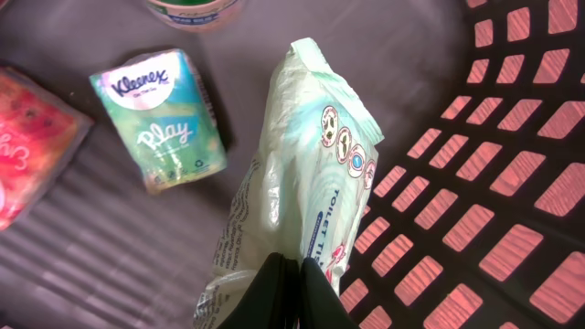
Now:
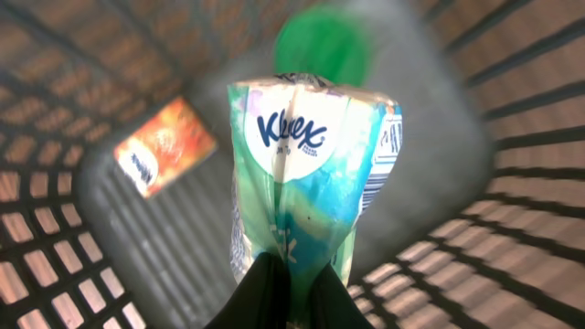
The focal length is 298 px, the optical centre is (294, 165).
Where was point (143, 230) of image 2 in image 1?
[37, 261]
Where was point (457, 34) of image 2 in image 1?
out of view
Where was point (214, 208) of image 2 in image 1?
[122, 203]
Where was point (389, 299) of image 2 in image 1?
[372, 253]
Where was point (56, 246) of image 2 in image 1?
out of view
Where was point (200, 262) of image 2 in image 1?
[133, 271]
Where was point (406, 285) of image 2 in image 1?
[388, 231]
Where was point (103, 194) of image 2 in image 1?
out of view
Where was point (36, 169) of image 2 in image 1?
out of view
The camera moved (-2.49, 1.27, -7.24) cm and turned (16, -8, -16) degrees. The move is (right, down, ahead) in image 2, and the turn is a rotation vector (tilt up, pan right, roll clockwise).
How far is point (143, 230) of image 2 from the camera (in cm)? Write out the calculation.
In image 1: (37, 261)
Lens distortion: small
Corrected for the turn = (37, 261) rotated by (-16, 8, 16) degrees = (55, 273)
Parallax in x = 55 − 143 = -88 px
Pixels from centre = 55 − 294 = -239 px
Depth = (focal length × move right − pixels from centre × move ahead) / parallax = (298 × (-2.49) − (-239) × (-7.24)) / (-88) = (-742.02 − 1730.36) / (-88) = -2472.38 / (-88) = 28.1 cm
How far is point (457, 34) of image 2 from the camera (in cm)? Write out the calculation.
In image 1: out of view, so can't triangulate
Depth by eye ≈ 24.8 cm
